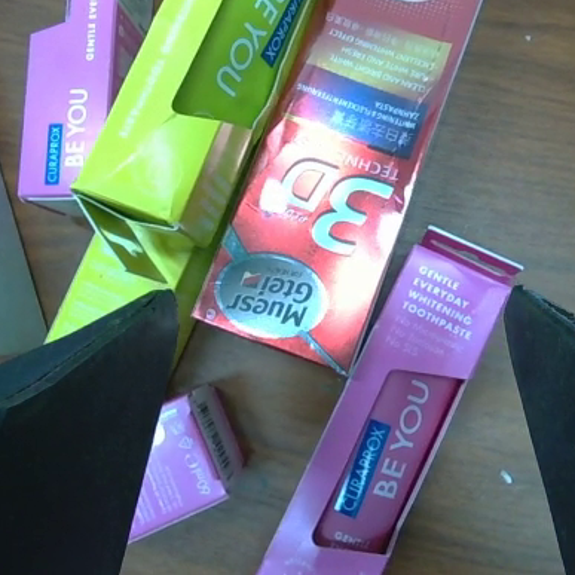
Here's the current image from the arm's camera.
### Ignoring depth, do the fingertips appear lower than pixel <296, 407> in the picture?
no

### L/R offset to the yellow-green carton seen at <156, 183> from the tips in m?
left by 0.050

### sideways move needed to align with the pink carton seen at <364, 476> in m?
right by 0.008

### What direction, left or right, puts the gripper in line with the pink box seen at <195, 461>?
left

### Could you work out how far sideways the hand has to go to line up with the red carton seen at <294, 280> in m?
left by 0.015

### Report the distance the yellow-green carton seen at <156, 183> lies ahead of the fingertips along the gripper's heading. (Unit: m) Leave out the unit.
0.030

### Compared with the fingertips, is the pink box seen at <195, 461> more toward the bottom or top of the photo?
bottom

